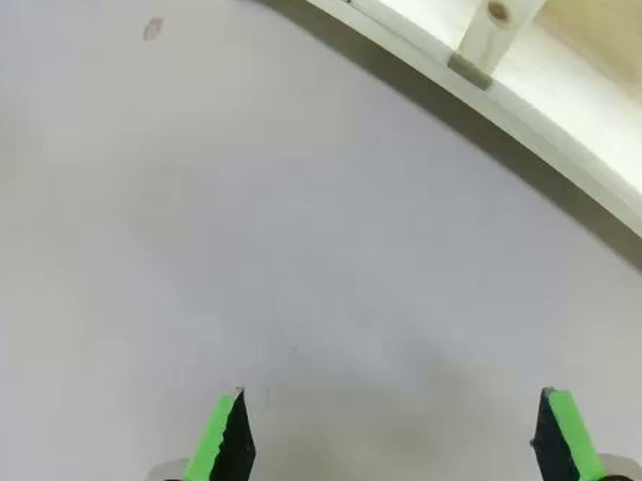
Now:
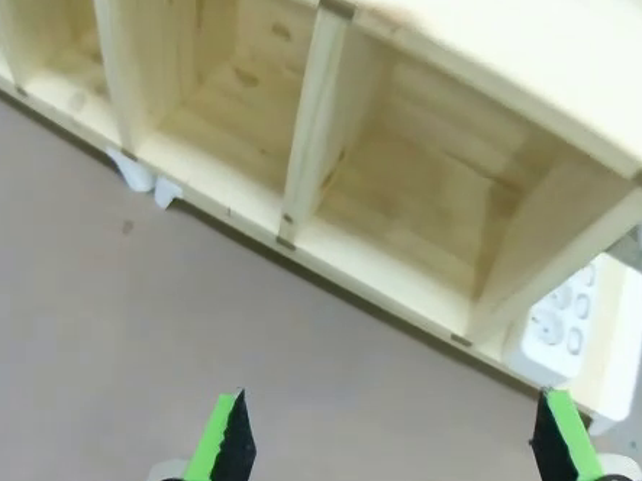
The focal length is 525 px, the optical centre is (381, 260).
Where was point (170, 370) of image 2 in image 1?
[203, 305]
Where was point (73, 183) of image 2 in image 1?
out of view
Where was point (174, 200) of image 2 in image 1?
out of view
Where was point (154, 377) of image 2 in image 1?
[171, 317]
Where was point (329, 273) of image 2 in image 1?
[551, 146]
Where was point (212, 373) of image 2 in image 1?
[285, 318]
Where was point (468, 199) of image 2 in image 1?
out of view
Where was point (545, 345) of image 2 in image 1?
out of view
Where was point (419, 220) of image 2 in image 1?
out of view
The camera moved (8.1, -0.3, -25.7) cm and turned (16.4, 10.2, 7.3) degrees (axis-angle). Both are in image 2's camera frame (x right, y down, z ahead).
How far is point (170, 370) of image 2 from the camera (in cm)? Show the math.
In image 1: (203, 305)
Lens distortion: too large to triangulate
Estimated depth ≈ 46.8 cm
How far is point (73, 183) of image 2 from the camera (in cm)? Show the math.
In image 1: out of view, so can't triangulate
Estimated depth ≈ 51.9 cm
